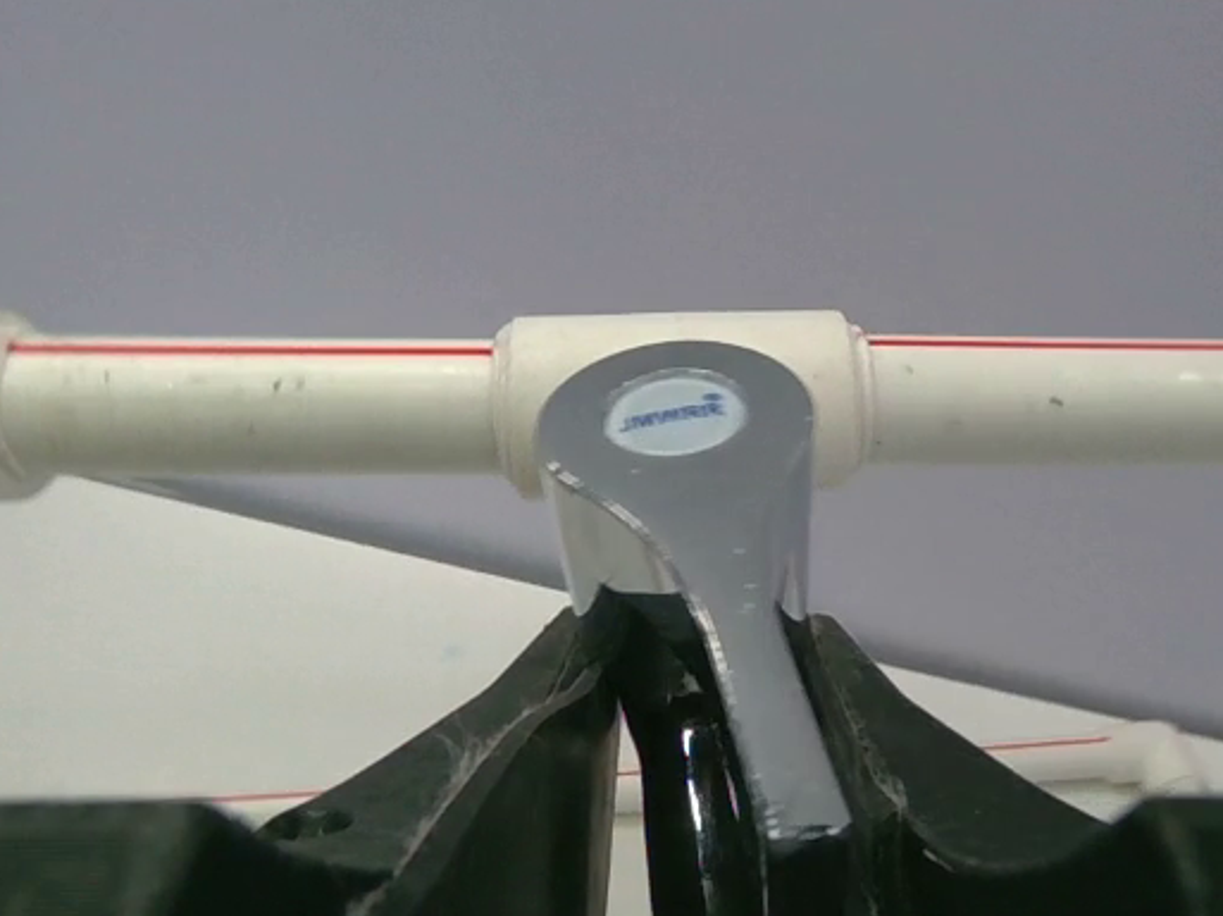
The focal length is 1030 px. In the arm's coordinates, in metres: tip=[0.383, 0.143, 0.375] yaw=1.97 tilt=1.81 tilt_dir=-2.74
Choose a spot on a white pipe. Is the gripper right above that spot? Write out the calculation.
White pipe: pixel (120, 404)
Spot straight below the gripper: (702, 639)
Error right in the image ≈ -0.105 m
Error up in the image ≈ 0.050 m
Image right, in the arm's axes = (cos(yaw), sin(yaw)) = (cos(1.97), sin(1.97)) = (-0.389, 0.921)
Image up, in the arm's axes = (-sin(yaw), cos(yaw)) = (-0.921, -0.389)
Move = error right · image right + error up · image up = -0.105 · (-0.389, 0.921) + 0.050 · (-0.921, -0.389) = (-0.005, -0.116) m
New position = tip + move = (0.383, 0.143) + (-0.005, -0.116) = (0.378, 0.027) m
Length of the move = √((-0.005)² + (-0.116)²) = 0.116 m
Lined up (within 0.02 m)? 0.116 ≥ 0.02, so no
